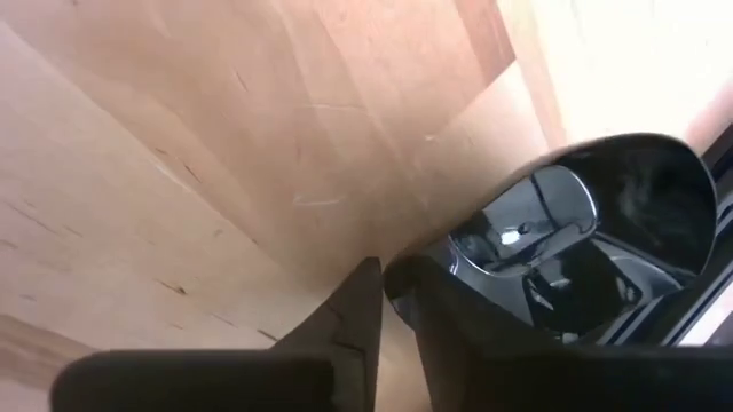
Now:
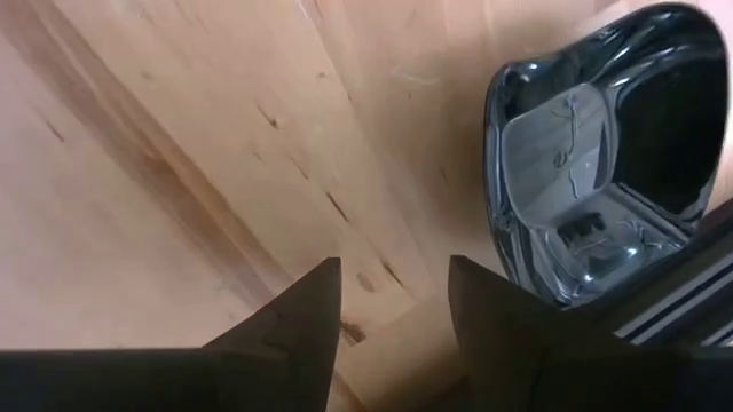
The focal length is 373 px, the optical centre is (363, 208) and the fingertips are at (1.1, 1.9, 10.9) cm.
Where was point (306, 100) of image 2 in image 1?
[209, 259]
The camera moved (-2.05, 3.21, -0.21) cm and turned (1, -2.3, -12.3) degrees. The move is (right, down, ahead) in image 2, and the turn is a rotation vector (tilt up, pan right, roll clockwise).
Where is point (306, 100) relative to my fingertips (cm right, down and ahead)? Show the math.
Match in image 1: (209, 259)
Lens distortion: small
Corrected for the turn = (209, 259) rotated by (-1, 2.3, 12.3) degrees = (218, 233)
Disparity in y = 233 − 100 = 133 px
Pixels from centre = 233 − 208 = 25 px
Depth = (focal length × move down − pixels from centre × move ahead) ÷ disparity = (373 × 3.21 − 25 × (-0.21)) ÷ 133 = (1197.33 − (-5.25)) ÷ 133 = 1202.58 ÷ 133 = 9.0 cm
Right of the camera = (x − centre x) × depth ÷ focal length = (306 − 363) × 9.0 ÷ 373 = -1.4 cm
Down from the camera = (y − centre y) × depth ÷ focal length = (100 − 208) × 9.0 ÷ 373 = -2.6 cm
Offset = (right, down, depth) − fingertips = (-1.4, -2.6, 9.0) − (1.1, 1.9, 10.9) = (-2.5, -4.5, -1.9) cm
Between the fingers? no
